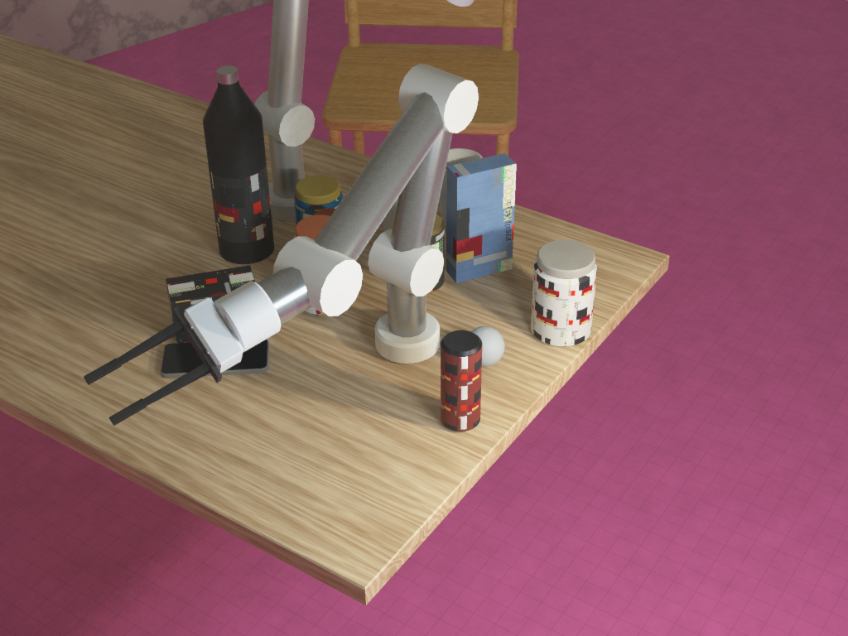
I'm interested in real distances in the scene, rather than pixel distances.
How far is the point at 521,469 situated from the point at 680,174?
1296 mm

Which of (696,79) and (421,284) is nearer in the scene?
(421,284)

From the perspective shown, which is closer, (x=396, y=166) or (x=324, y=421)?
(x=396, y=166)

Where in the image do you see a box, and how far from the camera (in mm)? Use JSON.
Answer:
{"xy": [479, 217], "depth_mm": 1848}

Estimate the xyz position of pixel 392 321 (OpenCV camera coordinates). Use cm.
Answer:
(-4.5, 0.5, 173.4)

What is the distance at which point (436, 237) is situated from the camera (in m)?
1.824

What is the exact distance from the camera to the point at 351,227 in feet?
4.744

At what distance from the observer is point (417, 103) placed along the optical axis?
1.562 meters

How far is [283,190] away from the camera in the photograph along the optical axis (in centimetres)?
203.4

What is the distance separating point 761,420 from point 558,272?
1.119 m

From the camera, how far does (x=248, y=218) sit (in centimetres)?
190.1

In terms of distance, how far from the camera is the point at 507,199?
1852mm

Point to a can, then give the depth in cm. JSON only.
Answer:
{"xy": [460, 380], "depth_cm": 157.3}

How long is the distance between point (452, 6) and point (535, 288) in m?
1.453

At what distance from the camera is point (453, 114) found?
1.578 meters

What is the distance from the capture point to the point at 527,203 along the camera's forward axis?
3.353m

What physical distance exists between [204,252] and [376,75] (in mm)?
1101

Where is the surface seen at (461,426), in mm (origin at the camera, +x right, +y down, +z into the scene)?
(49, 142, 1620)

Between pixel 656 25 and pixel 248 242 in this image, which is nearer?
pixel 248 242
